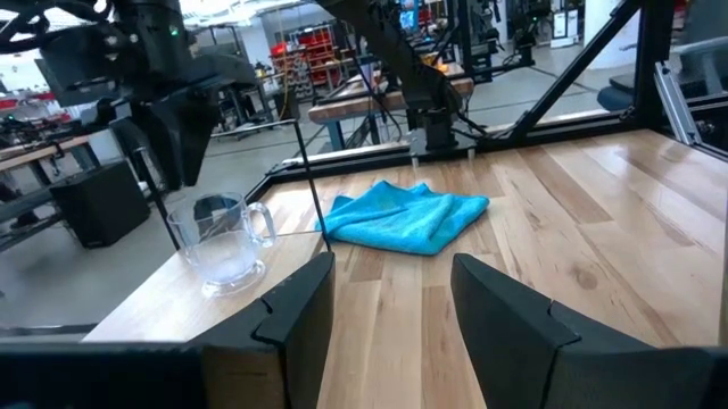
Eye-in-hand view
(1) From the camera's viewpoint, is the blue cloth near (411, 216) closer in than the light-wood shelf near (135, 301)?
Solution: No.
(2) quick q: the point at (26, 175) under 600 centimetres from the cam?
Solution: Yes.
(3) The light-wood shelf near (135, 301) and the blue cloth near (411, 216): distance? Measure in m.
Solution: ~0.343 metres
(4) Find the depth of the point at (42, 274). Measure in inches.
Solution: Estimated at 117.0 inches.
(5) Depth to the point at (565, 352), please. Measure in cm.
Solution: The depth is 5.7 centimetres.
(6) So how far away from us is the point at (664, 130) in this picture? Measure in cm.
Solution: About 62.4 centimetres.
